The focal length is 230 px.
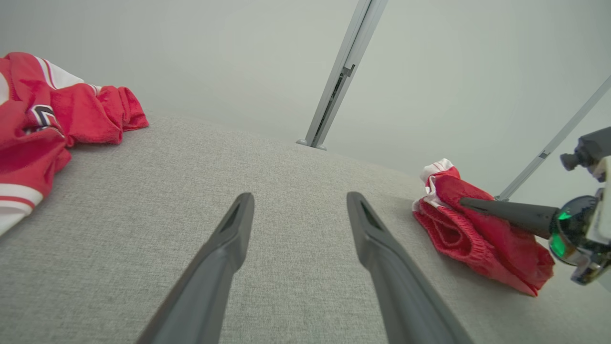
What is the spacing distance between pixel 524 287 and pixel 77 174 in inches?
18.44

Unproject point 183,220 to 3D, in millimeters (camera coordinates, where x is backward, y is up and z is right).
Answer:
(-193, -31, -101)

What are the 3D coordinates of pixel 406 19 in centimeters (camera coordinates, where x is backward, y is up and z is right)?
(-61.6, 44.4, 27.6)

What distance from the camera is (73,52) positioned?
53.5cm

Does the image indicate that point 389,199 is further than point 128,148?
Yes

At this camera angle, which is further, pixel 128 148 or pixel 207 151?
pixel 207 151

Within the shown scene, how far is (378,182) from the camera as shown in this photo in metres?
0.401

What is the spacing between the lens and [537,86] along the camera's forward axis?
80.0cm

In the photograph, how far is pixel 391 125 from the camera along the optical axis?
0.796m

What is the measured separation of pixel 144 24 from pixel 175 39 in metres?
0.073

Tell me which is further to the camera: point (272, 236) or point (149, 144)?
point (149, 144)

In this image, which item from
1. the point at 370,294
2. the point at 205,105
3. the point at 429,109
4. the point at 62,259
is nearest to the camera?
the point at 62,259

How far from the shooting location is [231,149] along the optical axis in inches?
12.52

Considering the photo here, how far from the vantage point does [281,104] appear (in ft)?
2.292

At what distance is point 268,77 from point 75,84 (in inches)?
19.05

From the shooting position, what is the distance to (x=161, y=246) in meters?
0.169

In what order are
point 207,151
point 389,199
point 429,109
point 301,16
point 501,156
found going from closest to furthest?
point 207,151
point 389,199
point 301,16
point 429,109
point 501,156

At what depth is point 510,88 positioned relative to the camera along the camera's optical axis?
0.788m

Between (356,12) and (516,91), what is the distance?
66.7 cm

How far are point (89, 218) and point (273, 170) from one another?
7.34 inches

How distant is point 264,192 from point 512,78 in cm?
98.5

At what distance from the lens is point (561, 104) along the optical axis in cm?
86.1

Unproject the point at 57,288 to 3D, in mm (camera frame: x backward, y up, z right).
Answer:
(-128, -61, -144)
